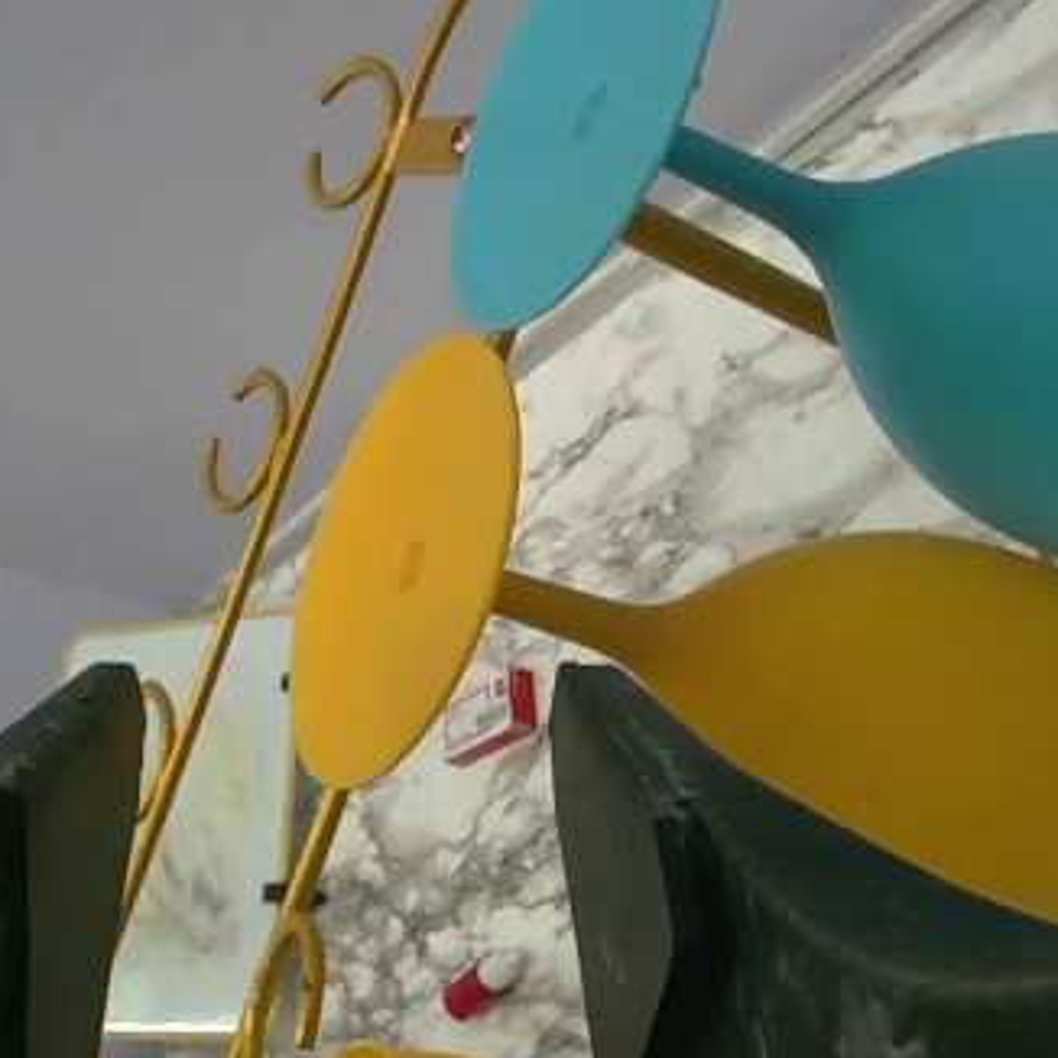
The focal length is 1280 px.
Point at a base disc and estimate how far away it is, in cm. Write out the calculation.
Position in the image: (417, 524)
Edges: (346, 787), (465, 338)
Apparent size = √((465 − 346)² + (787 − 338)²) = 465 px
Actual size ≈ 7.2 cm
Depth = focal length × actual size / apparent size = 1280 × 7.2 / 465 = 19.8 cm
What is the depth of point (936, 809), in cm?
21.9
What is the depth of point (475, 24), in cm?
63.0
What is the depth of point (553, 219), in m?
0.19
